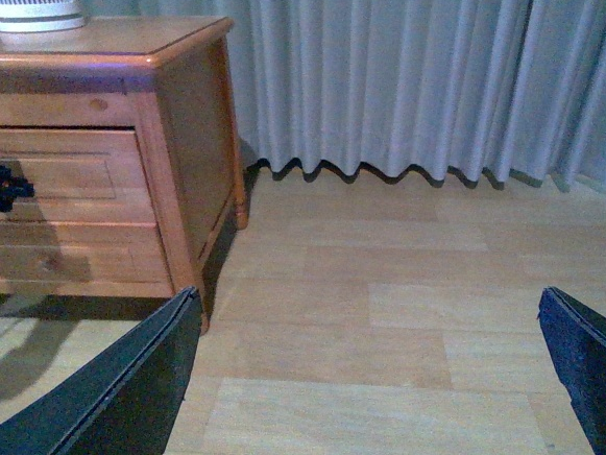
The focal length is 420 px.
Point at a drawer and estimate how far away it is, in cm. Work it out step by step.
Position in the image: (87, 177)
Endpoints: (16, 175), (143, 176)
Size in pixels = sqrt((143 - 16)**2 + (176 - 175)**2) = 127 px
Physical size ~ 18.1 cm
Depth = focal length * physical size / size in pixels = 420 * 18.1 / 127 = 59.9 cm
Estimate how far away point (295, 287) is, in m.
0.895
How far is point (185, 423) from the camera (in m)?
0.628
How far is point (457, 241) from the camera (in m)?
1.048
